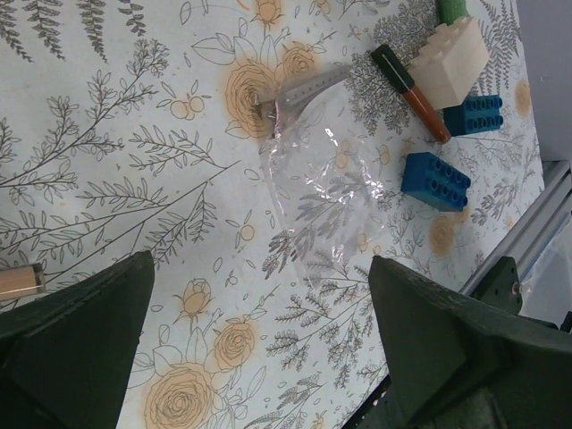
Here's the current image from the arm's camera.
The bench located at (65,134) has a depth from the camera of 16.2 centimeters.
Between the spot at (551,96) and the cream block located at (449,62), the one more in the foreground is the cream block located at (449,62).
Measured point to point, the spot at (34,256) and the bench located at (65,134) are 5.4 centimeters apart.
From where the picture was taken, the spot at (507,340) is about 7.0 centimeters away.
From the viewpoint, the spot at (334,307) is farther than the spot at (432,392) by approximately 17.4 centimeters.
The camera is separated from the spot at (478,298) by 38.3 centimeters.
